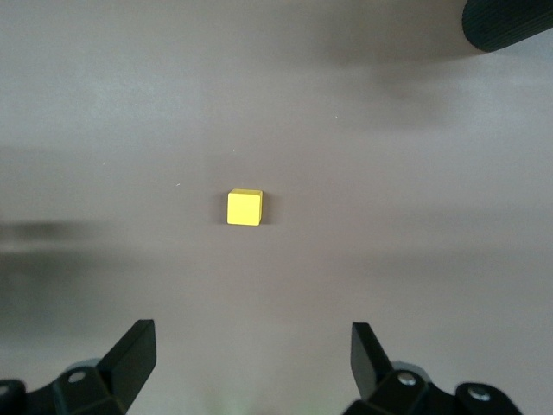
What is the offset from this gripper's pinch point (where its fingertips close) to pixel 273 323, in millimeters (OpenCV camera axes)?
(1, 151, 449)

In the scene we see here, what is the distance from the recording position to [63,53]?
0.527 metres

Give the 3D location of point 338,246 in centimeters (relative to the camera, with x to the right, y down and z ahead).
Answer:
(10.3, 6.6, 57.8)

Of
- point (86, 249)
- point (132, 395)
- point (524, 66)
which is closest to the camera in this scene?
point (132, 395)

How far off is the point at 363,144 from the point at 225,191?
0.239 m

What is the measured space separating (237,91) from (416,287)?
45.3 cm

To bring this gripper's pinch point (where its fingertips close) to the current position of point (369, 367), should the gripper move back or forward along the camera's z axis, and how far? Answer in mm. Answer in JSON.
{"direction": "back", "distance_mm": 45}

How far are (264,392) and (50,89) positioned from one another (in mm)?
659

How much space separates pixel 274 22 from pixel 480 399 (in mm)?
540

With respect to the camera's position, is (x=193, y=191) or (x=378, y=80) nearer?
(x=378, y=80)

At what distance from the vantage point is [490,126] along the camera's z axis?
52.9cm

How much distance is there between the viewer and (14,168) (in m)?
0.568

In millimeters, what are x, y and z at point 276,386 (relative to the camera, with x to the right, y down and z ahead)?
(-5, 341, 640)

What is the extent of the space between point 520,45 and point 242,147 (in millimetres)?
455

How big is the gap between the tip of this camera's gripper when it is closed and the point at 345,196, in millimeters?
422

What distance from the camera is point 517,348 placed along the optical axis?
0.605m

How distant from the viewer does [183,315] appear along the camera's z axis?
0.616 m

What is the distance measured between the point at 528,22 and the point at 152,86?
511 mm

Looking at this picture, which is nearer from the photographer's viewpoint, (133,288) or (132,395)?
(132,395)

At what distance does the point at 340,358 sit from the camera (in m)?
0.623

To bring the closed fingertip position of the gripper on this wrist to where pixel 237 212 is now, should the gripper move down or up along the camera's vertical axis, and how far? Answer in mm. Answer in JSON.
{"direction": "up", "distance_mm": 54}

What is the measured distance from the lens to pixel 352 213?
0.566 m

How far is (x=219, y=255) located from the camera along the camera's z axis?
0.589 meters

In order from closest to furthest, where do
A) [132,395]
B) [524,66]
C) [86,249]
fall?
[132,395] → [524,66] → [86,249]

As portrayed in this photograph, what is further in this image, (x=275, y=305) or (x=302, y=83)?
(x=275, y=305)

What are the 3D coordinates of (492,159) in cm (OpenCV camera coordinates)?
(34.9, -8.0, 54.0)

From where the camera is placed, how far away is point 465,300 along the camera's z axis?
59.0 cm
